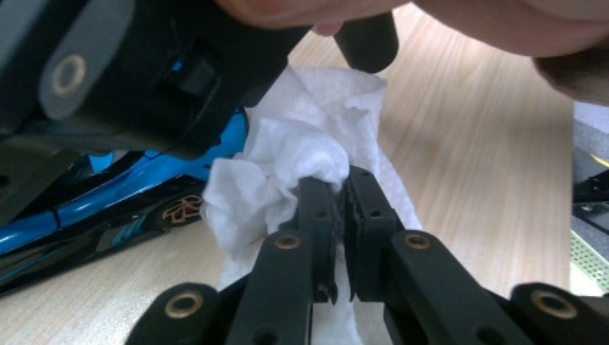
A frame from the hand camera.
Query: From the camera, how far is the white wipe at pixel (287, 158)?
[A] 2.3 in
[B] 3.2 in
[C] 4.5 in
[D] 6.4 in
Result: B
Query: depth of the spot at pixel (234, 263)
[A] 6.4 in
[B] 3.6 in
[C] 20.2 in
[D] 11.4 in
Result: B
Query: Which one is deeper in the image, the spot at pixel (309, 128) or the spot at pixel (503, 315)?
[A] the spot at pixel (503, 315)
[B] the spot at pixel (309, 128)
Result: B
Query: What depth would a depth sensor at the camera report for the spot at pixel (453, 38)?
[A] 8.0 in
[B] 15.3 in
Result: A
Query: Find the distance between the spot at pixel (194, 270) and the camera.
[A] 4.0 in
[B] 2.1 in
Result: A
